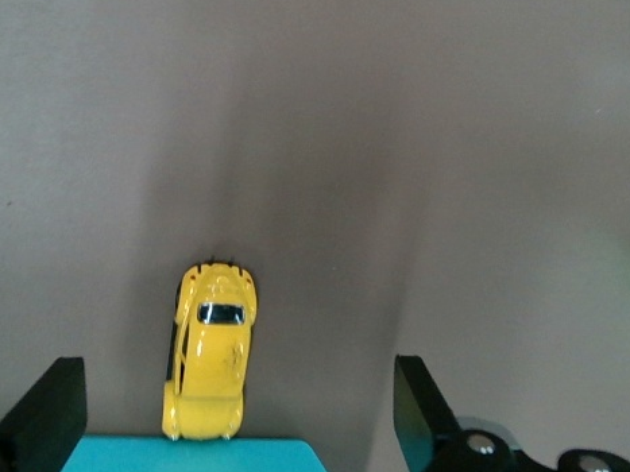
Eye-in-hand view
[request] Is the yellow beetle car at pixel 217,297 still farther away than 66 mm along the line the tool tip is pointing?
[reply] Yes
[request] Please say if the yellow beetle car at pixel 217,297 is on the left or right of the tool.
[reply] left
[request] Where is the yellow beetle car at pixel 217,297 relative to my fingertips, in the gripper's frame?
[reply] 21 mm left / 21 mm down / 126 mm forward
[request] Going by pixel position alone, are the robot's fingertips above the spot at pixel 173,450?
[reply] Yes
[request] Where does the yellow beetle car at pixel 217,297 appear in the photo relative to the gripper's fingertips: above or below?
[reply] Above
